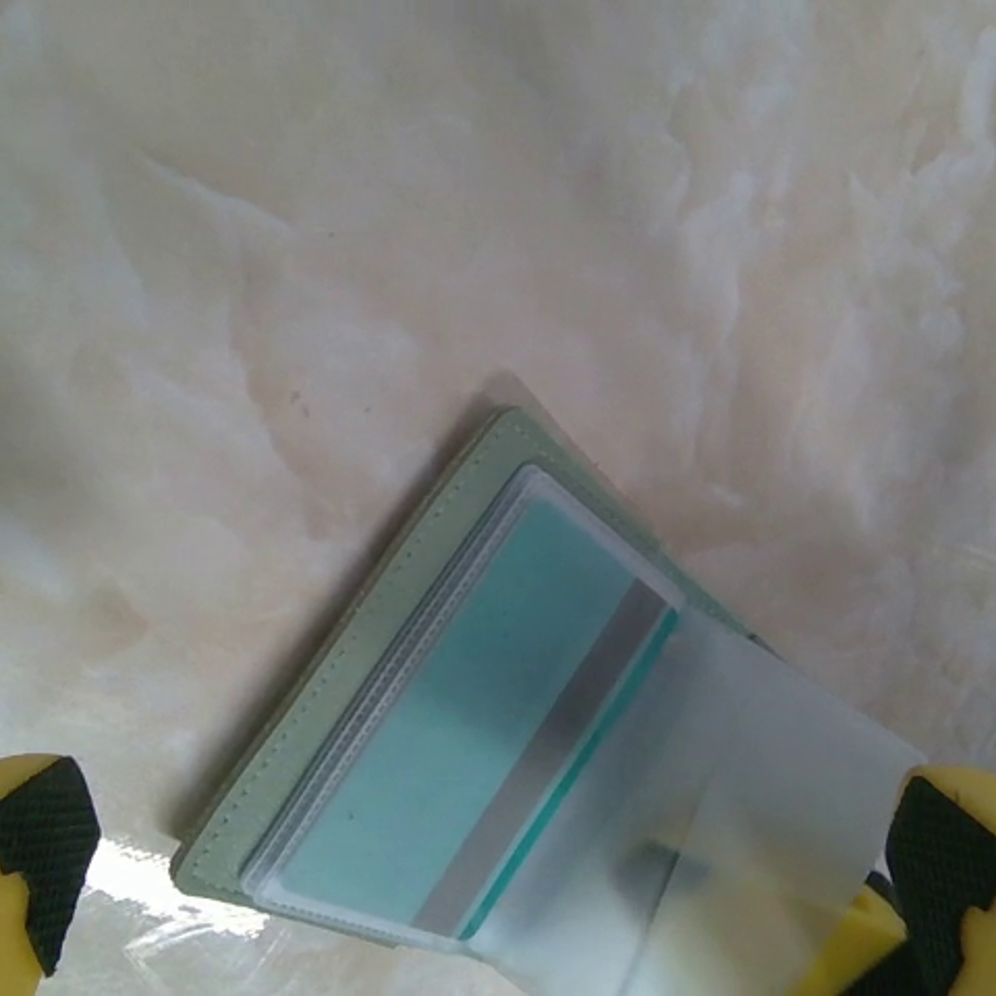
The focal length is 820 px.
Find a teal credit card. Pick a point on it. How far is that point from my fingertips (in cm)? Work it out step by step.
Where the fingertips would meet: pixel (487, 802), depth ~ 9.4 cm
Teal credit card: pixel (413, 820), depth ~ 15.9 cm
Forward = object depth - fingertip depth = 15.9 - 9.4 = 6.5 cm
Right of the fingertips ~ -1.4 cm
Down from the fingertips ~ 2.7 cm
Straight-line distance = sqrt(forward**2 + right**2 + down**2) = sqrt(6.5**2 + (-1.4)**2 + 2.7**2) = 7.2 cm
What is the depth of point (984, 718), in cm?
31.1
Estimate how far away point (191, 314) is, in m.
0.123
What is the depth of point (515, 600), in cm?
15.7
